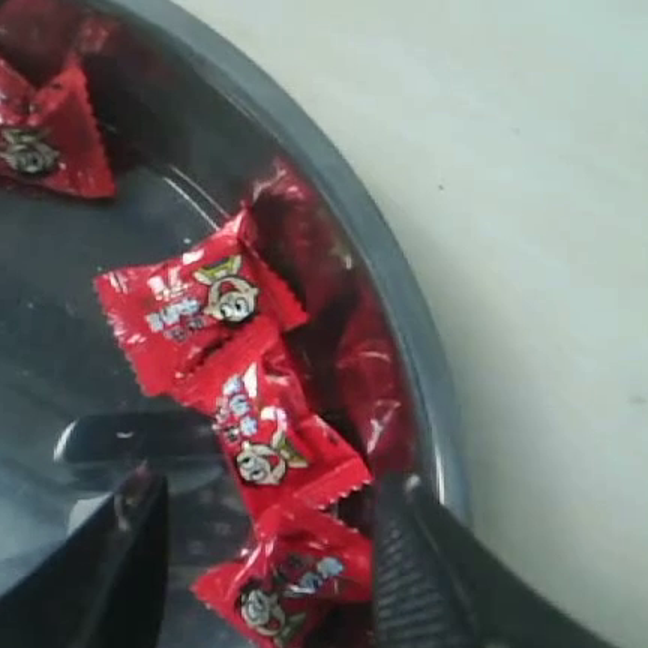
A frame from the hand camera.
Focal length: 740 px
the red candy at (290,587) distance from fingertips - 3.5 centimeters
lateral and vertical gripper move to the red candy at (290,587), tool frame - right by 0.3 centimeters, down by 2.9 centimeters
